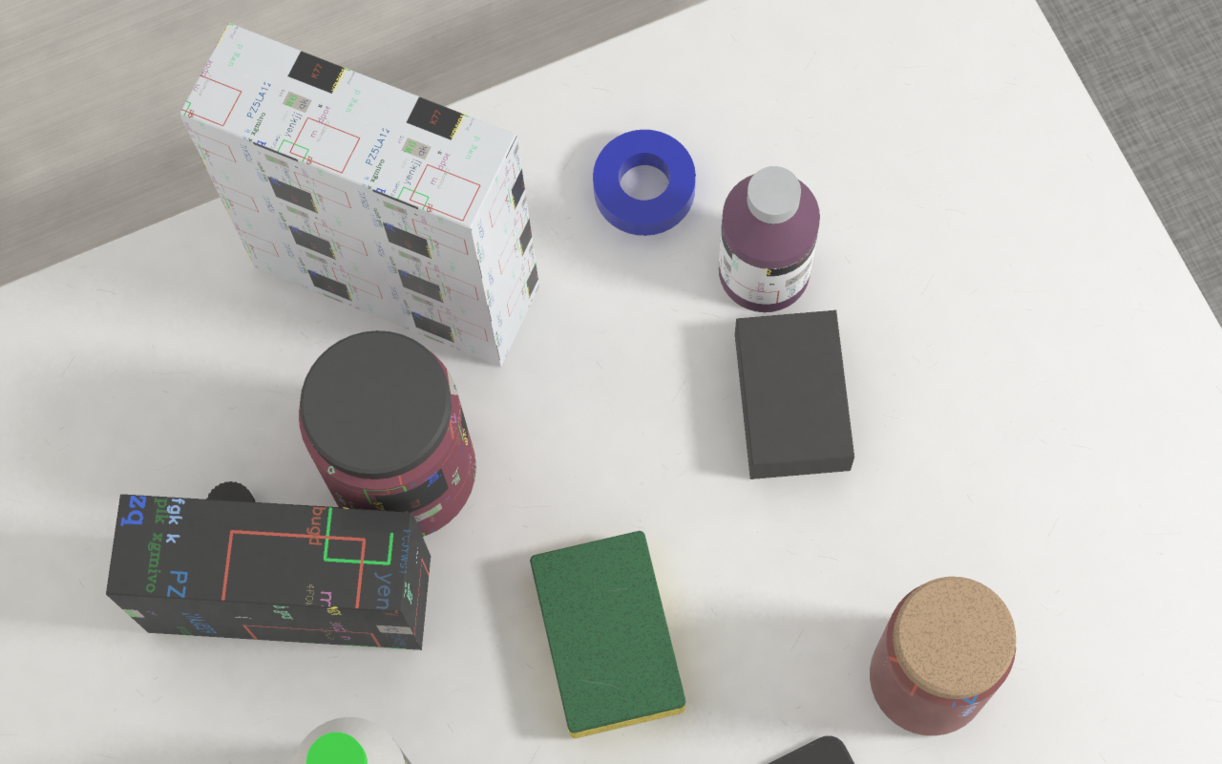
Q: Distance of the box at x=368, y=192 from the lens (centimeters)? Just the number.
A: 112
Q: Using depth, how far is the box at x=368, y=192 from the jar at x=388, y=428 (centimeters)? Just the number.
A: 13
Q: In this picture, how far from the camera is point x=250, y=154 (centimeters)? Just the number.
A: 114
